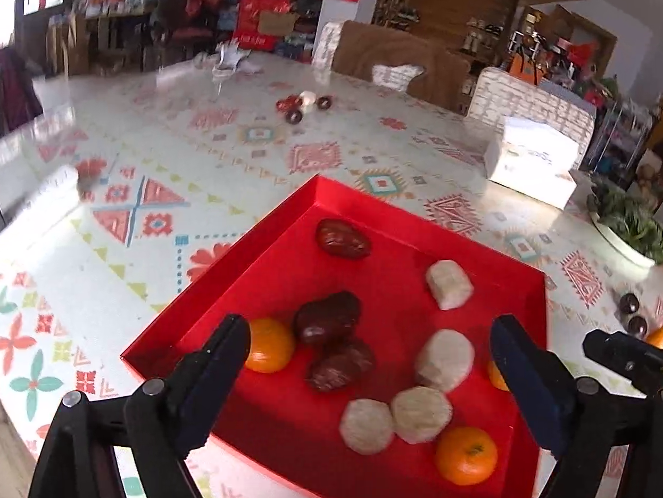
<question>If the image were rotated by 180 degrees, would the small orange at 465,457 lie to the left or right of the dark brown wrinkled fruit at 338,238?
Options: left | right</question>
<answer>left</answer>
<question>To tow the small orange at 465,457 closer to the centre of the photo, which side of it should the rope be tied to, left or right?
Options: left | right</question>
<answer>left</answer>
